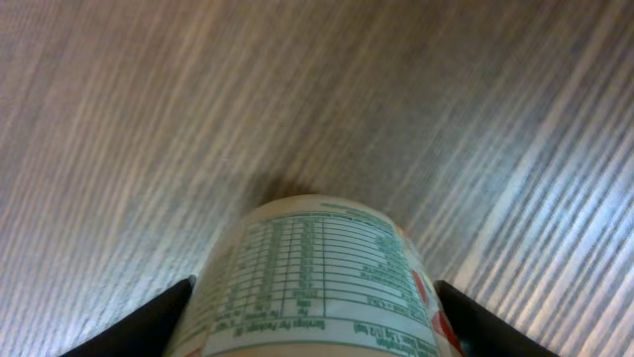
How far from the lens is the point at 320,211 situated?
0.079m

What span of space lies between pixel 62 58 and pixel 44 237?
0.069 metres

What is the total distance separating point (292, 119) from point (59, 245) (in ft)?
0.341

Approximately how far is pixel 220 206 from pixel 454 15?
108mm

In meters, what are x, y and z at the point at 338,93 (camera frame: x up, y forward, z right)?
(0.030, 0.115, 0.009)

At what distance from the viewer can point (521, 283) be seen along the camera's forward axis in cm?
11.8

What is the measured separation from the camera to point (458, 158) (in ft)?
0.379

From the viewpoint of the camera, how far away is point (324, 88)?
4.51 inches

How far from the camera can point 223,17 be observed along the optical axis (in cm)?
11.3

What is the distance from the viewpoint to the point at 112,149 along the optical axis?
0.398 feet

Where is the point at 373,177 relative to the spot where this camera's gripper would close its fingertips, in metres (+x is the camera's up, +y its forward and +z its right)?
(0.035, 0.023, 0.022)

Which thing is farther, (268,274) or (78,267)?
(78,267)

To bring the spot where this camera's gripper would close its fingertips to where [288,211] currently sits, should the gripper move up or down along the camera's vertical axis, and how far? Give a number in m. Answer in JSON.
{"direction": "up", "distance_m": 0.026}

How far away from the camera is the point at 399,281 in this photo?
0.219ft

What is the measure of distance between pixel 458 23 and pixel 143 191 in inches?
5.13

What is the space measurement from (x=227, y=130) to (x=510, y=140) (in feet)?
0.337

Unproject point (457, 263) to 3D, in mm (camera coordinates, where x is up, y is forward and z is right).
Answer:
(-32, 118, 53)

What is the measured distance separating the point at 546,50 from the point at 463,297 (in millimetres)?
92

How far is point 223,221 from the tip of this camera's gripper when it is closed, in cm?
4.7

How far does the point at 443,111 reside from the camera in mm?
114

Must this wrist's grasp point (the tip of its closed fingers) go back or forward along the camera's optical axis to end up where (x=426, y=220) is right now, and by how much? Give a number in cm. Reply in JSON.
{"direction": "forward", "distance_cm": 2.3}

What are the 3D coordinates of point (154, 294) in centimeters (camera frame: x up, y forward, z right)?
(-4.5, 12.3, -6.2)

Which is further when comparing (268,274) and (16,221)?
(16,221)

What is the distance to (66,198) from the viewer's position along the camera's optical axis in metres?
0.124
